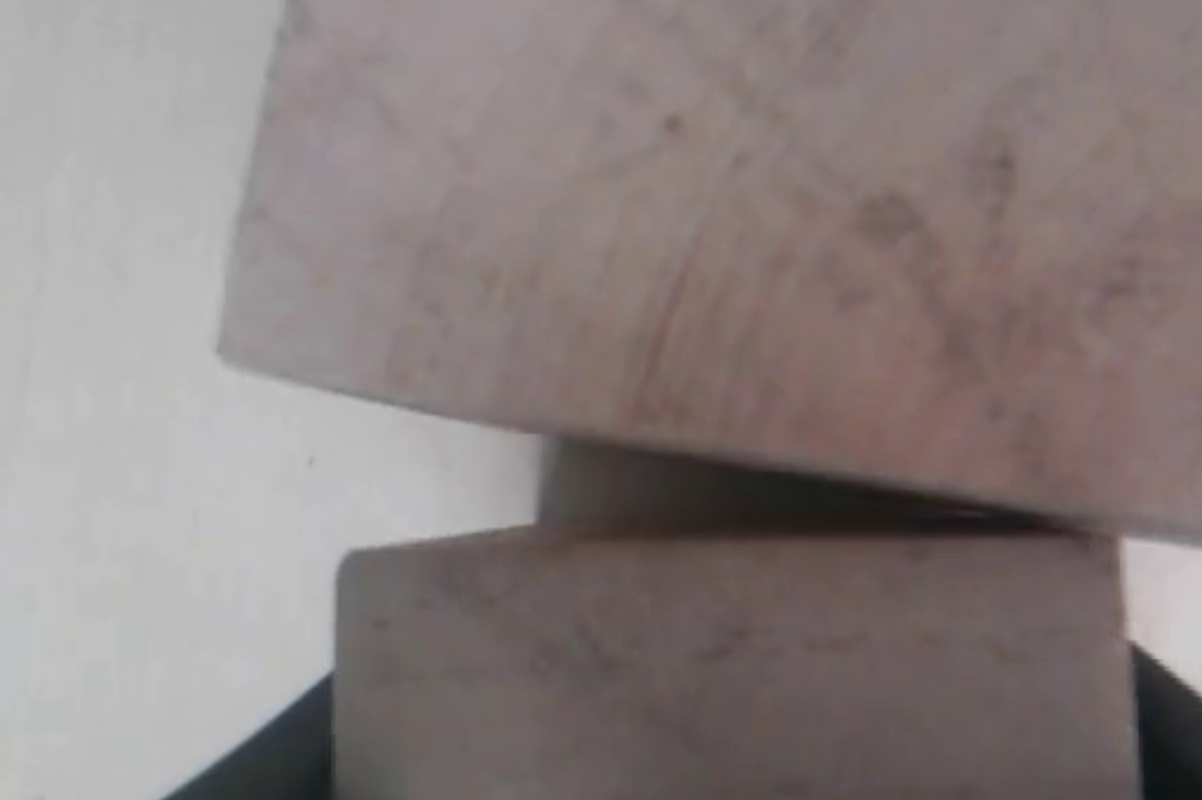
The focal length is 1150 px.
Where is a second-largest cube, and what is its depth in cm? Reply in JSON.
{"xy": [731, 763], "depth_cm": 7.9}
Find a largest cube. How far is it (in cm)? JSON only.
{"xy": [869, 179], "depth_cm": 7.1}
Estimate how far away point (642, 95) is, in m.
0.073
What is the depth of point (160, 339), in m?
0.148
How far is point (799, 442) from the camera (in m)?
0.071
